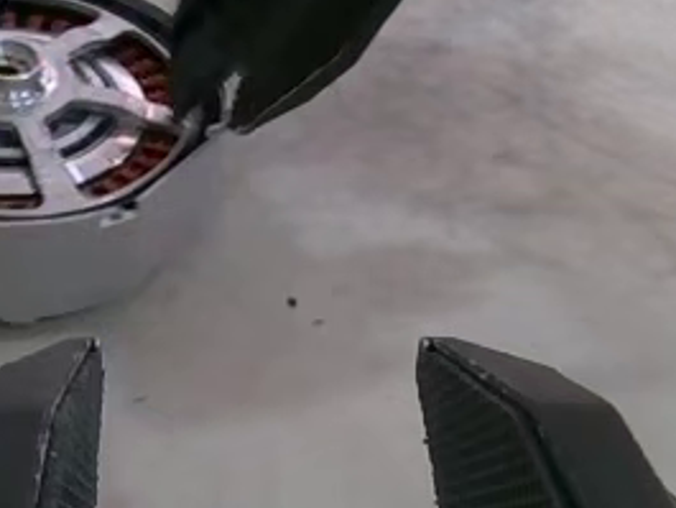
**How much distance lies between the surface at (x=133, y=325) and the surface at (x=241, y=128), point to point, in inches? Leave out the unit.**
1.9

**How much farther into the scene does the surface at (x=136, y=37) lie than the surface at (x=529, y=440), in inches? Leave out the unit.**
5.2

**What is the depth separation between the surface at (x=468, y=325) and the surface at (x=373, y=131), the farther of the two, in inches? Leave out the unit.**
1.7

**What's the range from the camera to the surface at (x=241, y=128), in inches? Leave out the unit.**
8.1

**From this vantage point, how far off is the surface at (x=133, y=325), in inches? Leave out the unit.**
7.2

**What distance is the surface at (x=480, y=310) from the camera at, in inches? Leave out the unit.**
8.3

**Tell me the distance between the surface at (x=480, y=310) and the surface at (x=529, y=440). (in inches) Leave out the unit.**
5.3

